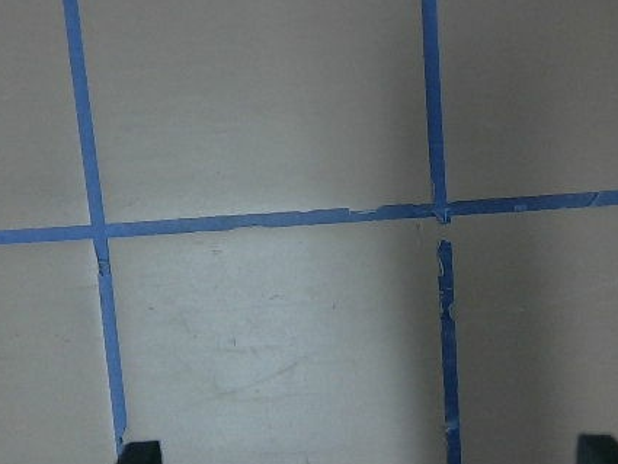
Q1. Tell me the distance between the camera and the spot at (213,130).
A1. 18.3 inches

Q2. Calculate the distance from the spot at (53,367) to the spot at (213,130).
A2. 8.3 inches

Q3. What is the depth value of the spot at (471,303)?
A3. 18.7 inches

Q4. Please tell me the depth of the spot at (53,367) as seen from the camera.
A4. 19.7 inches

Q5. Give the 3D distance separating the spot at (74,335) and the spot at (61,220).
A5. 3.3 inches

Q6. Estimate the distance from the camera to the spot at (74,335).
A6. 19.5 inches

